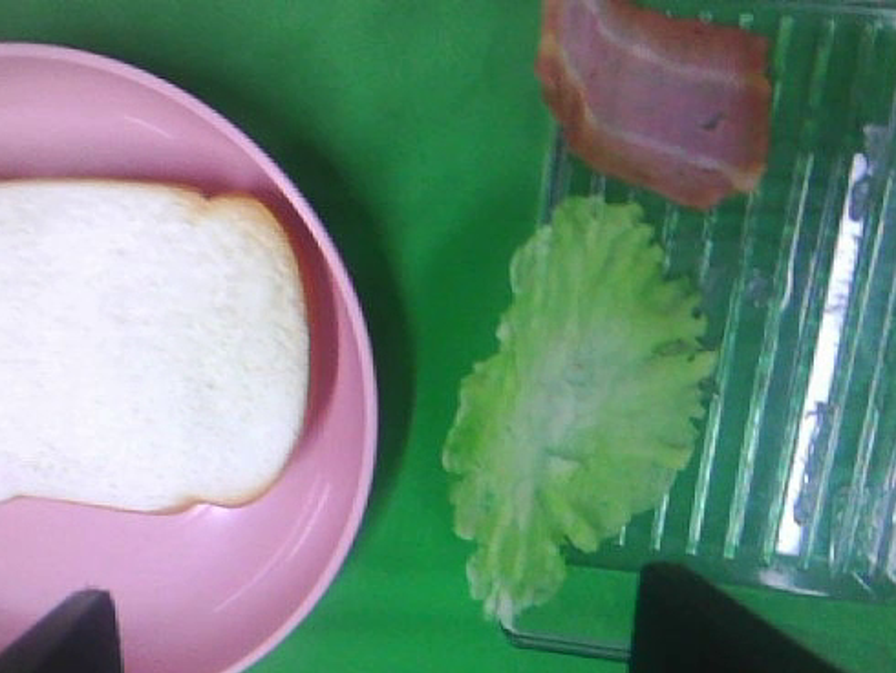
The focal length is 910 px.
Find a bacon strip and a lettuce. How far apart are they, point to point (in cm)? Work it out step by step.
Bacon strip: pixel (661, 99), depth ≈ 25.6 cm
Lettuce: pixel (571, 437), depth ≈ 26.0 cm
Gap in the image plane ≈ 9.7 cm
Depth gap = 26.0 - 25.6 = 0.4 cm
Total distance = √(gap in the image plane² + depth gap²) = √(9.7² + 0.4²) = 9.7 cm
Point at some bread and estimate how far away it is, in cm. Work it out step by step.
Pixel: (105, 333)
Edge pixels: (93, 180), (93, 503)
Size in the image = 503 - 180 = 323 px
True size ≈ 9.6 cm
Distance = focal length × true size / size in the image = 910 × 9.6 / 323 = 27.0 cm
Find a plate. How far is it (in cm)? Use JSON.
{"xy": [209, 584], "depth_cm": 30.2}
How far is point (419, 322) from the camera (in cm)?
28.5
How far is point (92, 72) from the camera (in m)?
0.259
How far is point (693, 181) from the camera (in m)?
0.260
